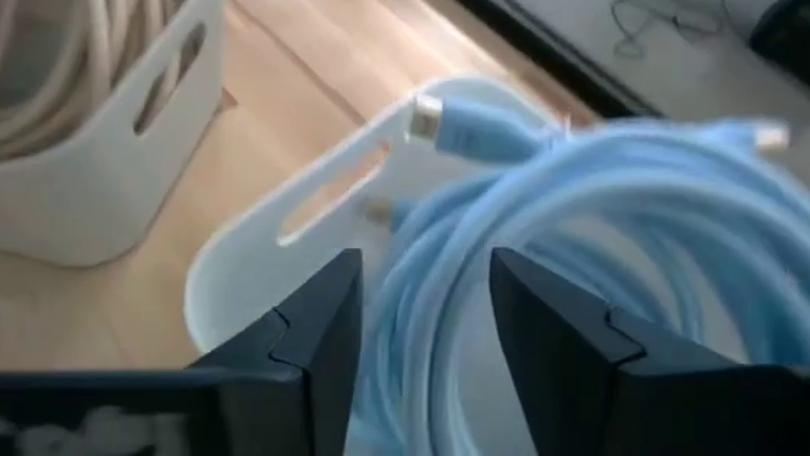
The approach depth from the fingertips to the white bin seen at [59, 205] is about 5 cm.
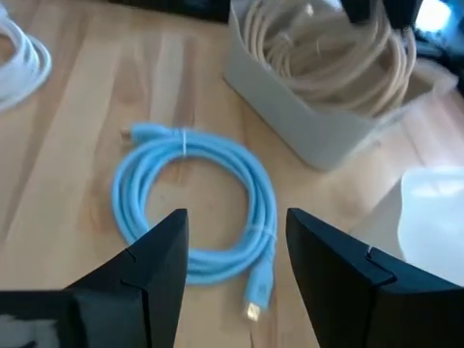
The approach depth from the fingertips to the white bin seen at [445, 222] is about 17 cm.
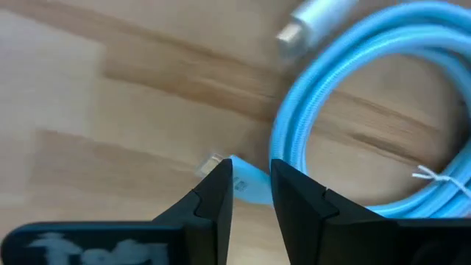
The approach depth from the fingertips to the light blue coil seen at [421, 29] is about 2 cm.
